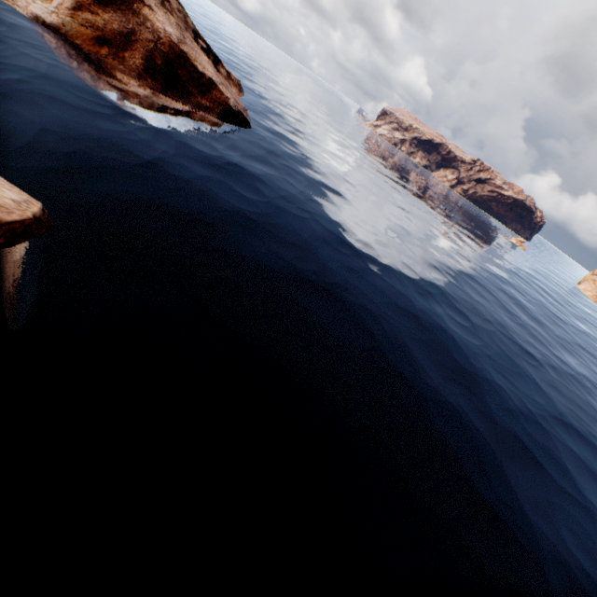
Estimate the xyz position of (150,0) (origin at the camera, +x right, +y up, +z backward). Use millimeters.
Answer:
(-13025, 26256, -26297)

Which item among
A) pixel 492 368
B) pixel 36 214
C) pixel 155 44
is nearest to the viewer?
pixel 36 214

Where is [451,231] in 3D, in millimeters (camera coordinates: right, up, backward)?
(27808, 12087, -54094)

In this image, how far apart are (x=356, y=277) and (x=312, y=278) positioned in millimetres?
4431

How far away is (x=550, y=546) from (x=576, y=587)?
47.9 inches

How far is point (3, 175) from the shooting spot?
1127 cm

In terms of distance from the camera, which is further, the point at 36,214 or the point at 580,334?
the point at 580,334

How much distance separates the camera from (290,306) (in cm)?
1459

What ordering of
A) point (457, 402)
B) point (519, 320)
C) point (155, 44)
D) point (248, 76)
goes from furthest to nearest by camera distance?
point (248, 76) → point (519, 320) → point (155, 44) → point (457, 402)

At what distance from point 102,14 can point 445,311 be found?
38.0 metres

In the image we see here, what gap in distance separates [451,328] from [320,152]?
3389 cm

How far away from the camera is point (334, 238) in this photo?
2350cm

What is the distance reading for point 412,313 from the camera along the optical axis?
20969mm

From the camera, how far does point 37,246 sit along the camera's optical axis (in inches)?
391

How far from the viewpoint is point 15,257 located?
9258 millimetres

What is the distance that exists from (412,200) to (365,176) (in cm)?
1365

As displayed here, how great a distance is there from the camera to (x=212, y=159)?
22250 millimetres

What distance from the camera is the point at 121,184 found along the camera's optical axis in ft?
48.1

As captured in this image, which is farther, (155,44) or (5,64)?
(155,44)

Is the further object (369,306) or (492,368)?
(492,368)

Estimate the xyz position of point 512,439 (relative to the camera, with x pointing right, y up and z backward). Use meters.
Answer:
(11.59, -7.65, -16.16)

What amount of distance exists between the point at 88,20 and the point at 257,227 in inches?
977

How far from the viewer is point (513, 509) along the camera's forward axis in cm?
1241
